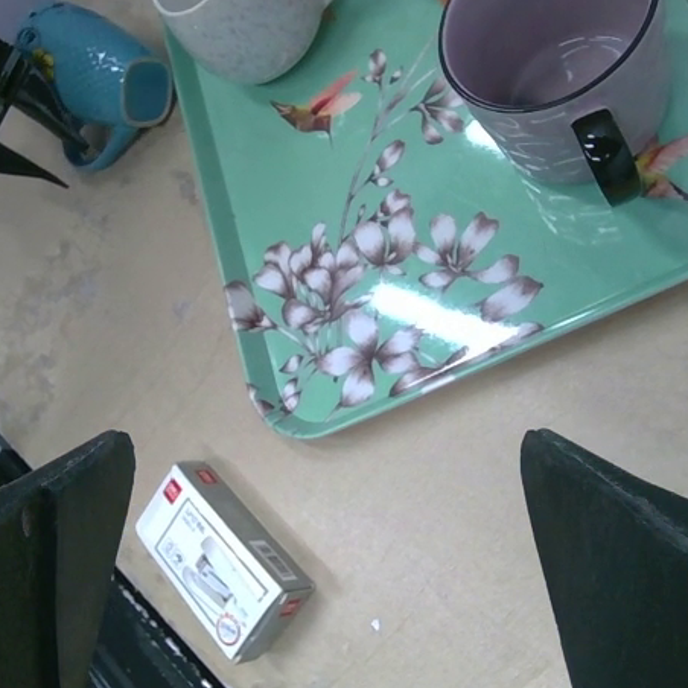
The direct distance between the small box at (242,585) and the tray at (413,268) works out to 20cm.
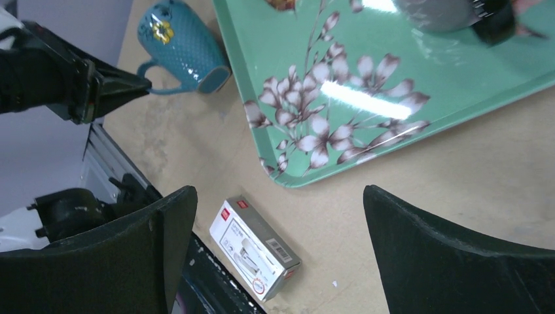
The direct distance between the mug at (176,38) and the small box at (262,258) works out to 27cm.
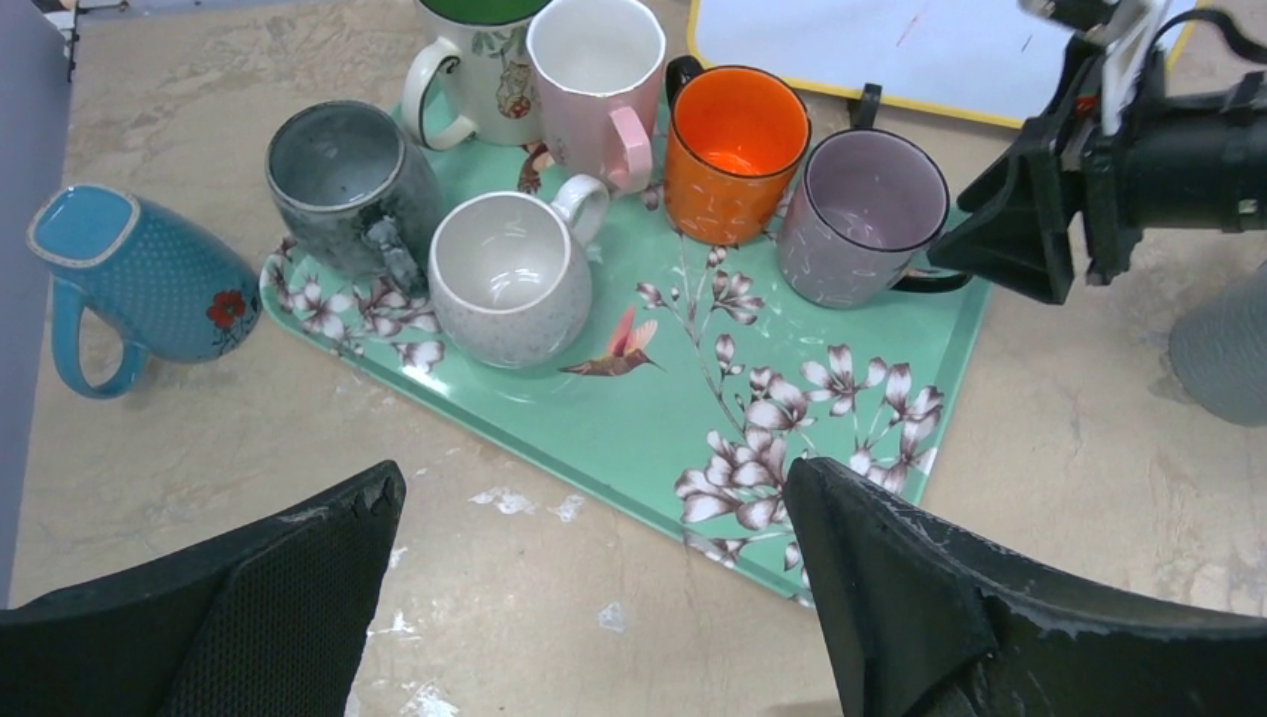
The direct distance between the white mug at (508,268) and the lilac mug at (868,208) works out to 25cm.
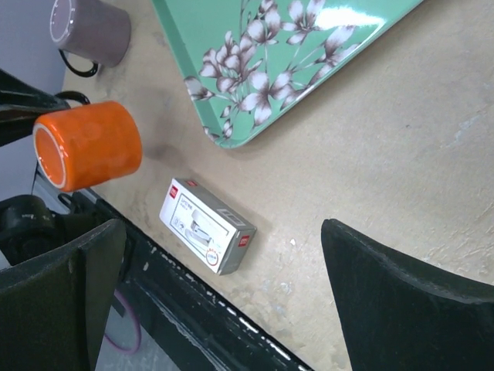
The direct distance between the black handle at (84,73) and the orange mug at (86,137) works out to 27cm.
